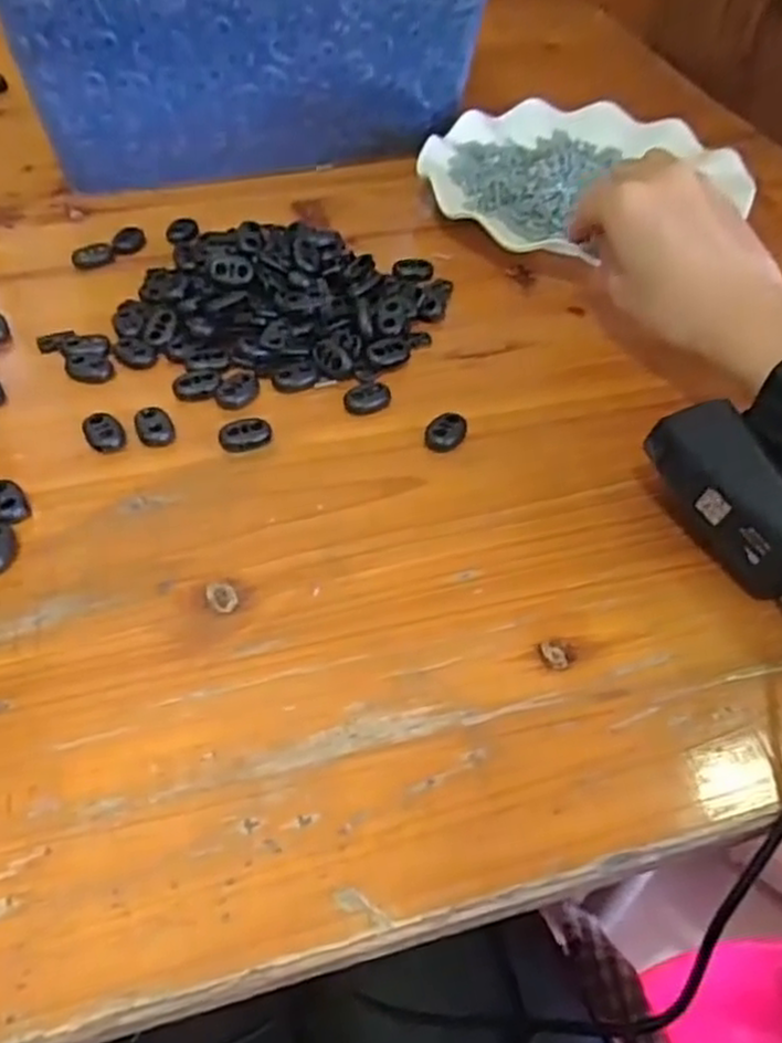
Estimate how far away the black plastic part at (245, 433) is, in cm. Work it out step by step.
Edge pixels: (218, 441), (272, 430)
Real size ~ 2.3 cm
Size in the image = sqrt((272 - 218)**2 + (441 - 430)**2) = 55 px
Focal length ~ 800 px
Depth = focal length * real size / size in the image = 800 * 2.3 / 55 = 33.5 cm
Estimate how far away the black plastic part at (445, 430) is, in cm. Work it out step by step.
Edge pixels: (424, 432), (467, 432)
Real size ~ 1.9 cm
Size in the image = 467 - 424 = 43 px
Depth = focal length * real size / size in the image = 800 * 1.9 / 43 = 35.3 cm
